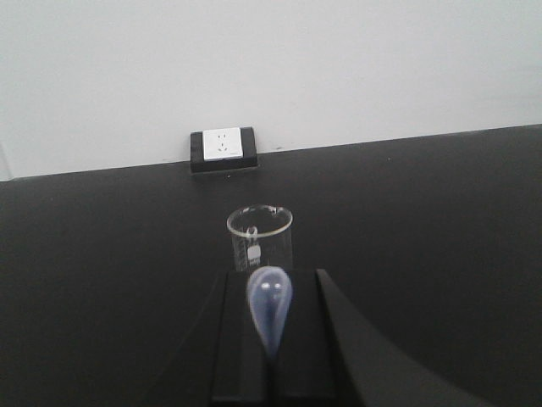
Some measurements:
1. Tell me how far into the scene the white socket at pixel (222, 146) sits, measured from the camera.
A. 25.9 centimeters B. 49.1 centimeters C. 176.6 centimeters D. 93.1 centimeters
D
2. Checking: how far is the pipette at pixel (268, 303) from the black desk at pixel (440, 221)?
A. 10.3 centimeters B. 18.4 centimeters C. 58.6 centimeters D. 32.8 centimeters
C
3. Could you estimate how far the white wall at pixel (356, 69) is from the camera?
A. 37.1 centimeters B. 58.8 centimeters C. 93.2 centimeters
C
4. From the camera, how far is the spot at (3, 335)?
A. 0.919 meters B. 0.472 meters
B
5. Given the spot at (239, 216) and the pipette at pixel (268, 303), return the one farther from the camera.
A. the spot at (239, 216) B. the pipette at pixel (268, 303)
A
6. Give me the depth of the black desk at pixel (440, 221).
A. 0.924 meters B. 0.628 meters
B
